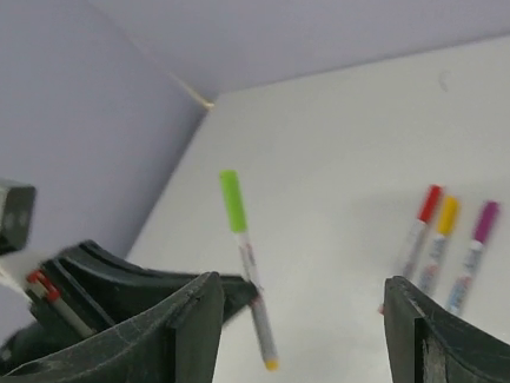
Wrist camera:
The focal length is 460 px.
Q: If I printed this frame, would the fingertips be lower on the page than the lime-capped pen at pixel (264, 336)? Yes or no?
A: No.
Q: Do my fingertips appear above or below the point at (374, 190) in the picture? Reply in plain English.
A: The fingertips appear below the point at (374, 190) in the picture.
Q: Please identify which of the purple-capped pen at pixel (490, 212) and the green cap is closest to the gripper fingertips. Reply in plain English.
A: Looking at the purple-capped pen at pixel (490, 212) and the green cap, the one closer to the robot's fingers is the green cap.
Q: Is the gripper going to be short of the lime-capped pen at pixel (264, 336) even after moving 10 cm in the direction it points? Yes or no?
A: No
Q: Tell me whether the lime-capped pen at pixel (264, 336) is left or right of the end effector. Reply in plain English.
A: The lime-capped pen at pixel (264, 336) is positioned to the gripper's left.
